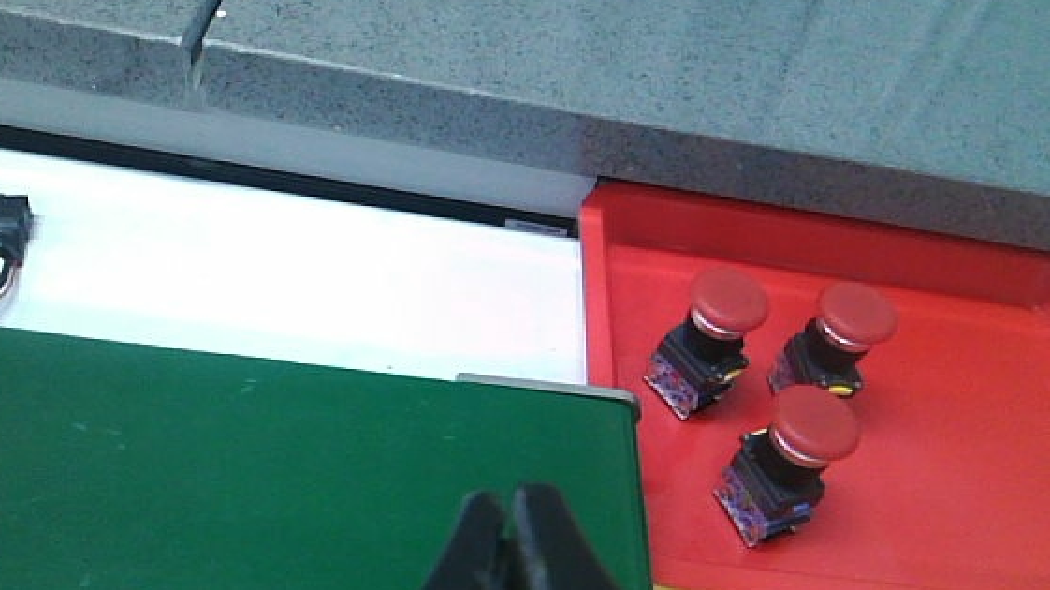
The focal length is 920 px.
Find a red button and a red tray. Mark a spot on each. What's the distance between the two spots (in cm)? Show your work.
Red button: at (729, 304), depth ≈ 42.8 cm
Red tray: at (966, 510), depth ≈ 46.8 cm
Difference in the image plane ≈ 16.5 cm
Depth difference = 46.8 - 42.8 = 4.0 cm
Total distance = √(difference in the image plane² + depth difference²) = √(16.5² + 4.0²) = 17.0 cm
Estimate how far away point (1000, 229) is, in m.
0.530
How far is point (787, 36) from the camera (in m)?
0.576
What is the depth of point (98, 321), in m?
0.448
